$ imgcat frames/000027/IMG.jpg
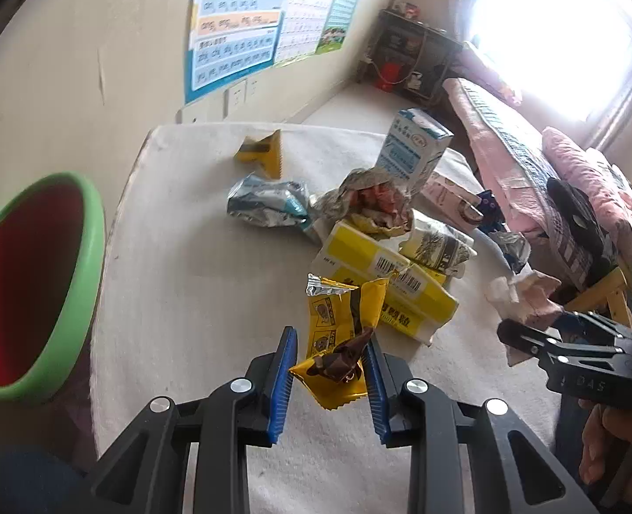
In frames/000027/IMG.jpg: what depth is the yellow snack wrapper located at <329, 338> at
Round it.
around 11 centimetres
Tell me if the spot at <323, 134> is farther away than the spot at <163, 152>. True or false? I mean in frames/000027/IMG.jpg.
true
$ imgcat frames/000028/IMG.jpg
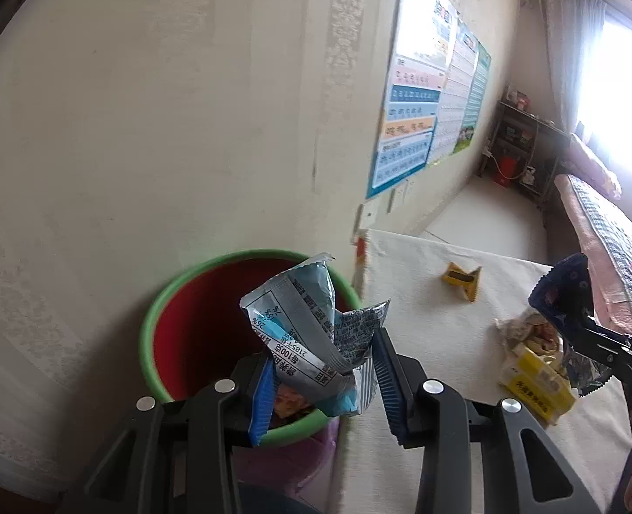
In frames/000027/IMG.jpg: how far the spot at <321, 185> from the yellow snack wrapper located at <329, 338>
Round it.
around 22 centimetres
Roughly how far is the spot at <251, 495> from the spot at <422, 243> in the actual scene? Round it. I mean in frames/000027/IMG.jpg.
around 23 centimetres
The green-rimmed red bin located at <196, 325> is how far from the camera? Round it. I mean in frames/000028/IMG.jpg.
around 34 centimetres
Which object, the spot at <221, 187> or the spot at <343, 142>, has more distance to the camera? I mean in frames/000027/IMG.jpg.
the spot at <343, 142>
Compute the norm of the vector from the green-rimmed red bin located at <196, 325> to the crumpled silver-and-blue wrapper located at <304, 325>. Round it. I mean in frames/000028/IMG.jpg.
around 29 centimetres
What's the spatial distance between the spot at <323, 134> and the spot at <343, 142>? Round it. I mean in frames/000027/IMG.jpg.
around 3 centimetres
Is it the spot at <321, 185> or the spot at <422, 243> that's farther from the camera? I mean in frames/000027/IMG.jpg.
the spot at <321, 185>
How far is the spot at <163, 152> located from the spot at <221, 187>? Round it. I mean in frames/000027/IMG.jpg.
around 10 centimetres
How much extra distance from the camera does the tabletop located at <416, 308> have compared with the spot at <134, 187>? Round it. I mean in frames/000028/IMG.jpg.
around 10 centimetres
